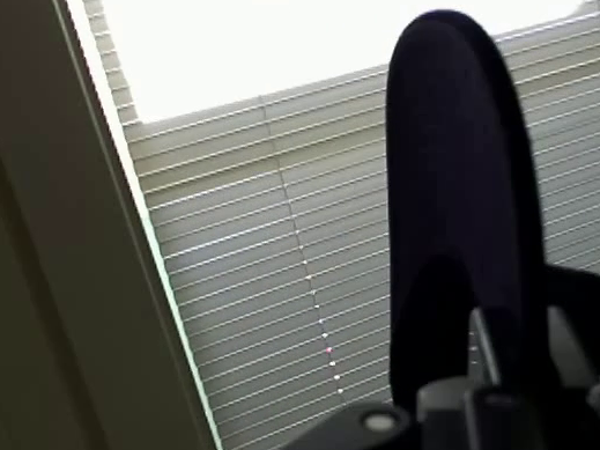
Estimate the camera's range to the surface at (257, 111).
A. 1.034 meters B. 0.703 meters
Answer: A
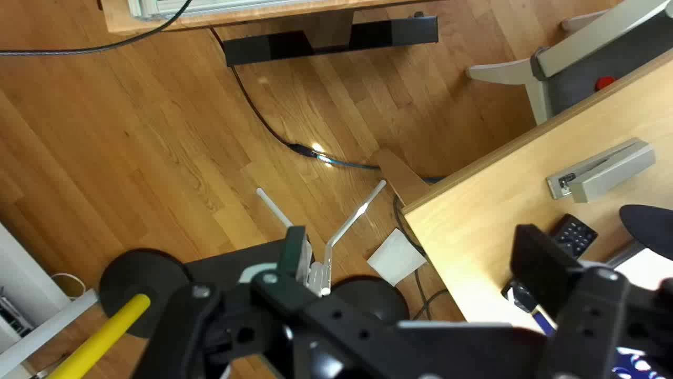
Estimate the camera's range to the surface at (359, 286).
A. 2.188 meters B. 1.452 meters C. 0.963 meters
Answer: B
